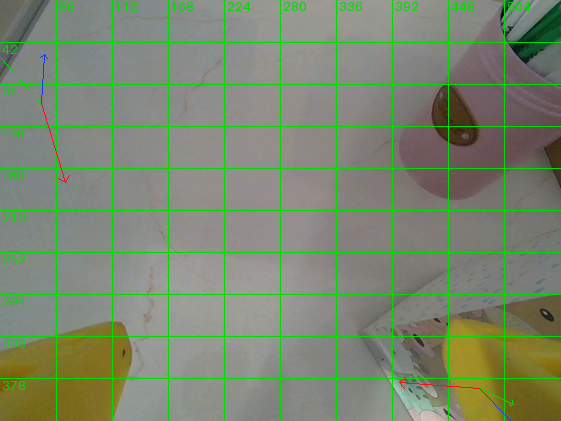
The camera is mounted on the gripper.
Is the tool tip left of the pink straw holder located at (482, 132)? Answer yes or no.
Yes

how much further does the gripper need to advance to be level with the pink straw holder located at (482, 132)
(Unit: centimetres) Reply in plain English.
Roughly 20.4 centimetres.

